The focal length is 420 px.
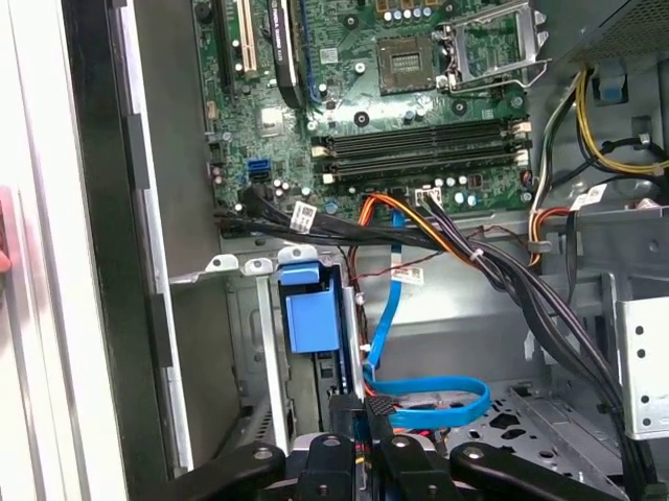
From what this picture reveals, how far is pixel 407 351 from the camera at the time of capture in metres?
0.344

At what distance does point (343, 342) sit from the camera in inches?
7.58

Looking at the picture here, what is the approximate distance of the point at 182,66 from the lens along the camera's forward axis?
28.7 cm

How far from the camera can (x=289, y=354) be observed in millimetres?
191

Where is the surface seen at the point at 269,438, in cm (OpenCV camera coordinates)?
(-4.0, 11.8, 26.5)

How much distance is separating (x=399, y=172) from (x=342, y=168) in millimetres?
43

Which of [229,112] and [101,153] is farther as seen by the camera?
[229,112]

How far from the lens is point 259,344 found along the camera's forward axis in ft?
1.126

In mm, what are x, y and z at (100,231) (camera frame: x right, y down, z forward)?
(-95, -10, 170)

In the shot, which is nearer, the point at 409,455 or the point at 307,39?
the point at 409,455

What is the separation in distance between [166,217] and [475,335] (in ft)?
0.829

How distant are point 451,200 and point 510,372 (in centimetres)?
15.1

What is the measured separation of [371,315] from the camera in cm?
34.4

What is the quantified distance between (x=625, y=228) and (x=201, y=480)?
0.231 metres

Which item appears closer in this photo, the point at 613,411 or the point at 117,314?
the point at 117,314

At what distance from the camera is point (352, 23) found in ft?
1.041

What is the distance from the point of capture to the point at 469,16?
0.301 meters

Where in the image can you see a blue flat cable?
(437, 418)
